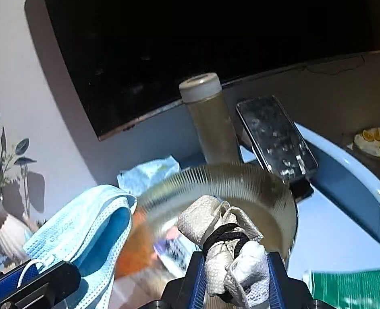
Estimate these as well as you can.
the green packet located at (367, 293) → the spot at (347, 128) length	0.650 meters
the smartphone located at (277, 138) depth beyond the white rolled cloth located at (226, 233)	0.259 meters
the green packet located at (367, 293) distance from lens	0.177 meters
the spot at (276, 235) depth from viewpoint	0.313 meters
closer: the spot at (165, 238) or the spot at (347, 128)	The spot at (165, 238)
